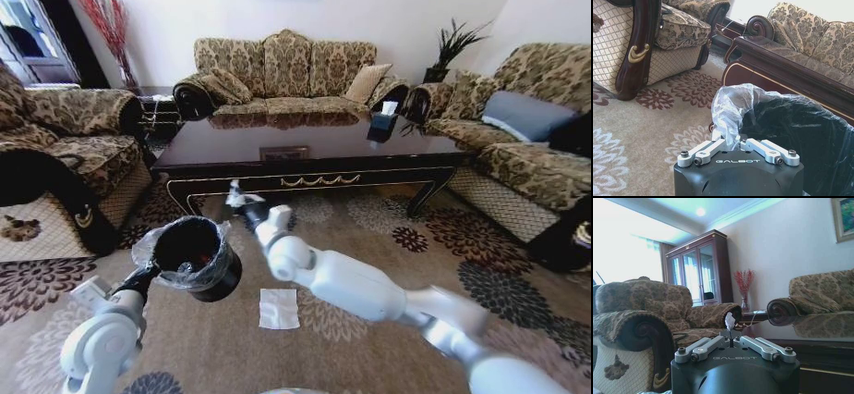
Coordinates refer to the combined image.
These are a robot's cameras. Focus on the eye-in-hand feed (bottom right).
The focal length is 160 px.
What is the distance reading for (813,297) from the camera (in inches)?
65.46

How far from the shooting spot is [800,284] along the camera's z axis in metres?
2.14

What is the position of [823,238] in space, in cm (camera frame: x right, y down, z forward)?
(145.1, -82.7, 221.9)

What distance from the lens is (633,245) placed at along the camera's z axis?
3338 mm

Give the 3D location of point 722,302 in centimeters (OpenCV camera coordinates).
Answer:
(1.6, 8.2, 278.5)

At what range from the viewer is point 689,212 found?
2984 millimetres

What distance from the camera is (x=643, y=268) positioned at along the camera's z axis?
3436mm

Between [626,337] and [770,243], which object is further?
[770,243]

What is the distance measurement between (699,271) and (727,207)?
1.32m

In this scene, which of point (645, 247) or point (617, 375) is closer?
point (617, 375)

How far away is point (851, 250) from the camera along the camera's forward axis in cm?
204.5

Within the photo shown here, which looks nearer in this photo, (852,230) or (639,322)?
(639,322)

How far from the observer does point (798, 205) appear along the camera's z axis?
2.40 m

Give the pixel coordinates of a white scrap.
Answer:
[729, 319]

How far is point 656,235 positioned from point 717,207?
141.0cm

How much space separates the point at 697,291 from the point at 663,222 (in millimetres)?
1408

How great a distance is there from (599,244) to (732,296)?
8.469 ft

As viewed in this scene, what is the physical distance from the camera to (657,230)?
123.95 inches
